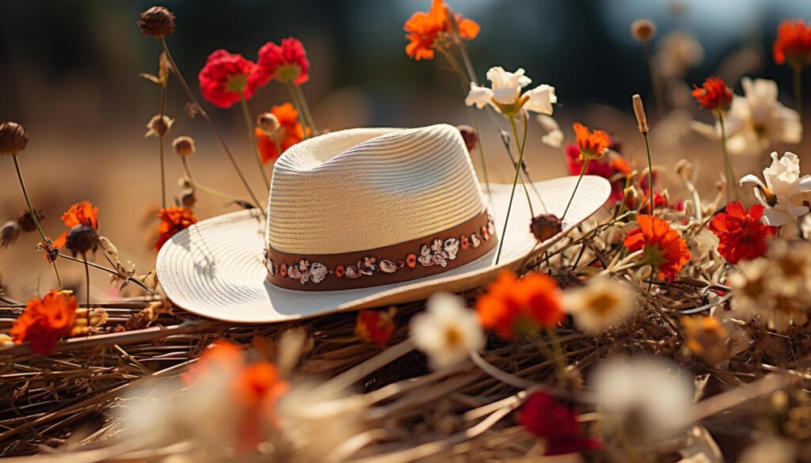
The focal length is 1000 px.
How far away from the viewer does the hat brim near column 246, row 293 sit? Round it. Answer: 82 cm
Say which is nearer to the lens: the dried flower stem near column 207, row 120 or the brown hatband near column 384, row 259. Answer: The brown hatband
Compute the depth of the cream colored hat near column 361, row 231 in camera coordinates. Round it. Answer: 76 cm
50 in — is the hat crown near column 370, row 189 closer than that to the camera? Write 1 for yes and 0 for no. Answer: 1
